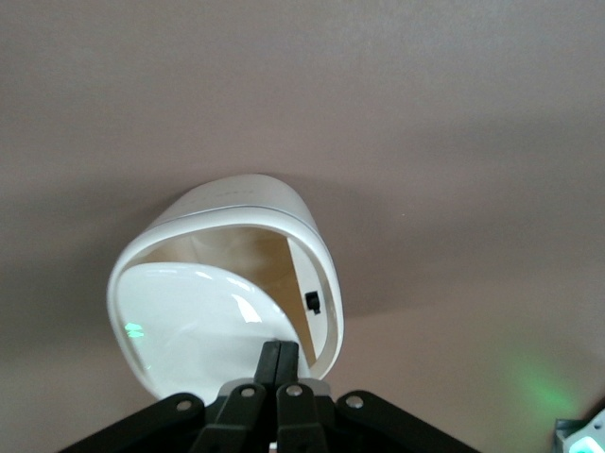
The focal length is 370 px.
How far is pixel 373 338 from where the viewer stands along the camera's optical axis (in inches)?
14.96

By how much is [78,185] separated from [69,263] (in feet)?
0.24

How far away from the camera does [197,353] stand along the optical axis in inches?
7.54

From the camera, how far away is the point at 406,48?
0.29 meters

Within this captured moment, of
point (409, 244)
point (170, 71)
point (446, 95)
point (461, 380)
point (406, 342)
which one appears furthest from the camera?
point (461, 380)

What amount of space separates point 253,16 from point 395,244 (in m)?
0.23

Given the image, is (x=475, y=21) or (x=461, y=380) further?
(x=461, y=380)

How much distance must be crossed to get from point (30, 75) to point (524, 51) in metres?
0.39

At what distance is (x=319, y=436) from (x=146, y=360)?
0.517 feet

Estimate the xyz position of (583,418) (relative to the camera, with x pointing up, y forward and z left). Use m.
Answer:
(-0.241, 0.454, -0.348)

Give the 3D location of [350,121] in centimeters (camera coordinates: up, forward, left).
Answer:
(8.8, 30.2, -3.6)

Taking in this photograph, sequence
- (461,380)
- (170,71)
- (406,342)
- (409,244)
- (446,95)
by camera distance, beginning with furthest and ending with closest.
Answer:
(461,380) → (406,342) → (409,244) → (446,95) → (170,71)

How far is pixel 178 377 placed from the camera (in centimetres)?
20.3

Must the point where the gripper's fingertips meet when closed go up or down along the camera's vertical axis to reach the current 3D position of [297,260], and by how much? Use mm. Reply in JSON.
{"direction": "up", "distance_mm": 36}

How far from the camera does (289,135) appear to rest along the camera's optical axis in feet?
0.99

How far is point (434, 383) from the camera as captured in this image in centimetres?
41.1

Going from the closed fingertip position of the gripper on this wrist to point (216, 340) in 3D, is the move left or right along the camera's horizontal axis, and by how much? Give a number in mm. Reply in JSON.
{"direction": "left", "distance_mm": 36}

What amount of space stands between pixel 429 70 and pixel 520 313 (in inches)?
10.74

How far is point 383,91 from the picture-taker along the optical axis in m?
0.30

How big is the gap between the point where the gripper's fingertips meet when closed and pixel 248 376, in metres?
0.04

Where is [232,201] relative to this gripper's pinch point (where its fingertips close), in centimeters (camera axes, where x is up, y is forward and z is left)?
(6.8, 4.9, 3.2)

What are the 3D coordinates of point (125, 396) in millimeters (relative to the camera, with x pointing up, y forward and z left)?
(-177, 376, 189)

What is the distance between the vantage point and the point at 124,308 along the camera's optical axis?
0.639ft

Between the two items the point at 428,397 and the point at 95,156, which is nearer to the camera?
the point at 95,156

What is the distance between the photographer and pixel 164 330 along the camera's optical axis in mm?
193

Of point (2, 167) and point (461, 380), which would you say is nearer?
point (2, 167)

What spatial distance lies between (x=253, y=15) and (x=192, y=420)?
27.0 centimetres
